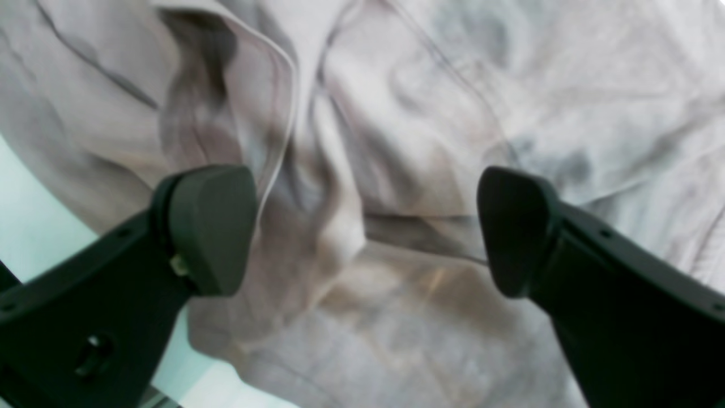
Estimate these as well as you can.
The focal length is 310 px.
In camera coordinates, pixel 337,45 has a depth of 13 cm.
